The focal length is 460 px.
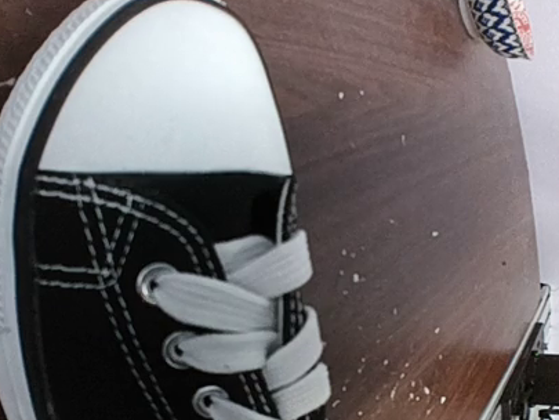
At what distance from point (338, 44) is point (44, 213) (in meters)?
0.189

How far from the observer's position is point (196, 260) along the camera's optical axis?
0.100 meters

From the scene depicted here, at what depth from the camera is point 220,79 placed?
4.31 inches

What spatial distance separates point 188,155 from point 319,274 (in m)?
0.113

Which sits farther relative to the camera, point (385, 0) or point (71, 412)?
point (385, 0)

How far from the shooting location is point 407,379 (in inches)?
10.05

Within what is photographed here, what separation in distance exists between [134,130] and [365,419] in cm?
18.9

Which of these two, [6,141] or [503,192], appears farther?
[503,192]

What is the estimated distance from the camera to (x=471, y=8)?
1.310 ft

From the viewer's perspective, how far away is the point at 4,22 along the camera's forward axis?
0.357 ft

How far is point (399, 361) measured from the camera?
24.9 centimetres

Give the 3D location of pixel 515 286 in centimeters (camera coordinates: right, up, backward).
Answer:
(26.1, -7.9, -46.4)

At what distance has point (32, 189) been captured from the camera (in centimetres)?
8.5

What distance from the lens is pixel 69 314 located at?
0.288 ft

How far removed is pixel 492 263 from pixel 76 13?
0.398 m

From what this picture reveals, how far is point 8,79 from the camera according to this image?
4.31 inches

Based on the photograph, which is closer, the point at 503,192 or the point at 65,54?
the point at 65,54

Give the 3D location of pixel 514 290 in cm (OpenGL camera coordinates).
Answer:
(25.6, -8.2, -45.7)

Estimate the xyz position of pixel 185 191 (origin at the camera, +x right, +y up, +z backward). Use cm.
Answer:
(-2.0, 0.4, -9.9)

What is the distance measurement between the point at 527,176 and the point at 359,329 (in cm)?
47.3

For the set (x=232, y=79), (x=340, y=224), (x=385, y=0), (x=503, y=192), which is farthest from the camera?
(x=503, y=192)

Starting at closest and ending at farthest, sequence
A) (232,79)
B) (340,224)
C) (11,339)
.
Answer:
(11,339) < (232,79) < (340,224)

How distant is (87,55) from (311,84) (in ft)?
0.440
